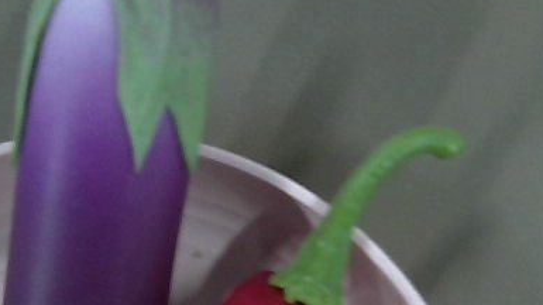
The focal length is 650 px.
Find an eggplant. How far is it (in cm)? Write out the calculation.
Pixel: (110, 106)
Edge pixels: (11, 230), (174, 246)
Span in pixels = √((174 - 11)² + (246 - 230)²) = 164 px
Physical span ≈ 3.3 cm
Distance = focal length × physical span / span in pixels = 650 × 3.3 / 164 = 13.1 cm
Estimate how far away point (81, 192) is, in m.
0.127
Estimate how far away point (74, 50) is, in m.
0.121
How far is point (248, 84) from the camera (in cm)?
18.6
